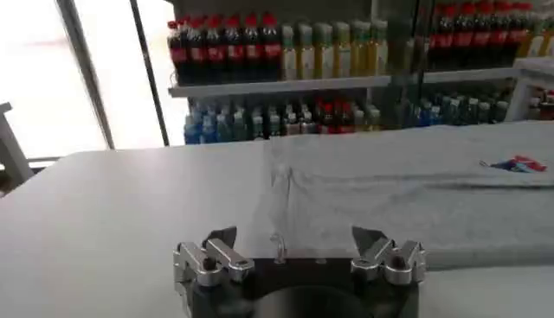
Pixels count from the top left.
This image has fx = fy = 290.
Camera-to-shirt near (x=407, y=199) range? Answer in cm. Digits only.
29.7
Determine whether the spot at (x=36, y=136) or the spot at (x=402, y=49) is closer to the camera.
spot at (x=402, y=49)
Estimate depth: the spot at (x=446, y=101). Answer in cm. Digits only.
123.6
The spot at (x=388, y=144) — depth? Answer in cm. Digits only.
41.7
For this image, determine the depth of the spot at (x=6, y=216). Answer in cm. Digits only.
30.1
